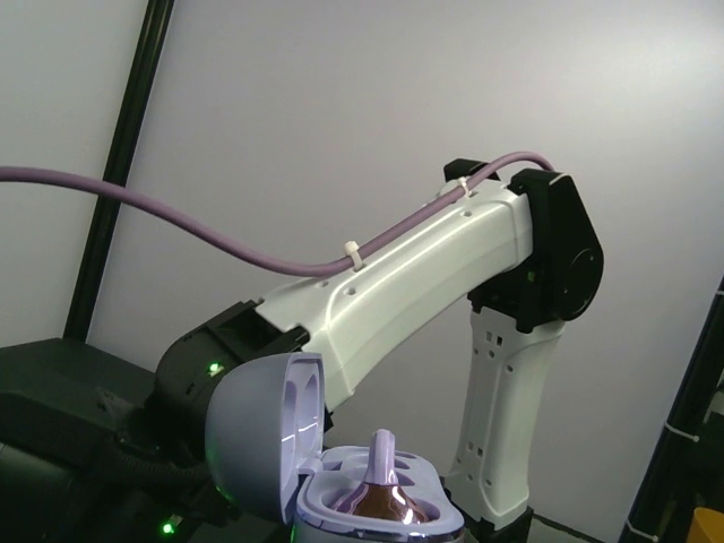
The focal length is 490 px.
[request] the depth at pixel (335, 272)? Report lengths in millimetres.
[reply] 274 millimetres
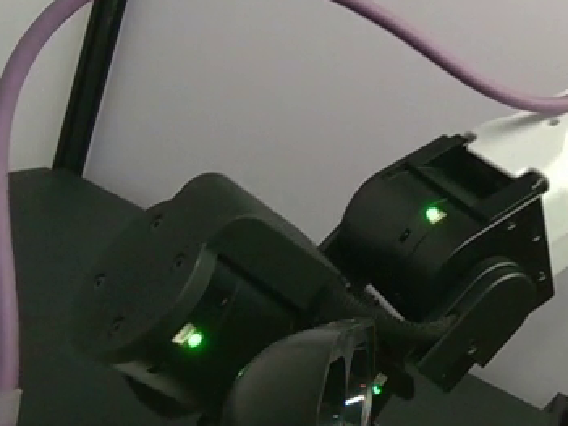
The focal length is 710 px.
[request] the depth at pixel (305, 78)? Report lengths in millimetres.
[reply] 851 millimetres
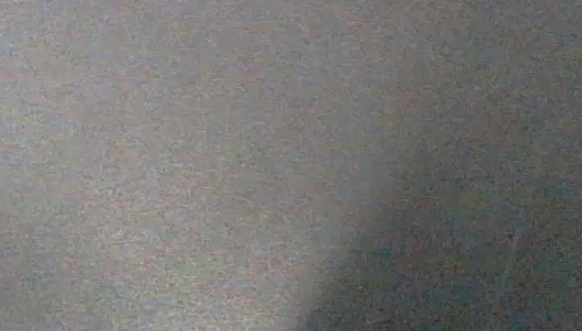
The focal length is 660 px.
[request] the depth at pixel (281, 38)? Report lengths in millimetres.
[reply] 127 millimetres
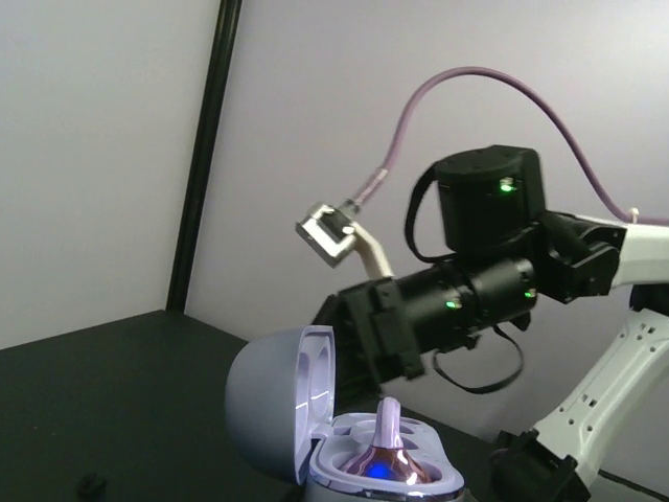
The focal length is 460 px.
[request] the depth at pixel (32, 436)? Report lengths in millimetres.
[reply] 541 millimetres
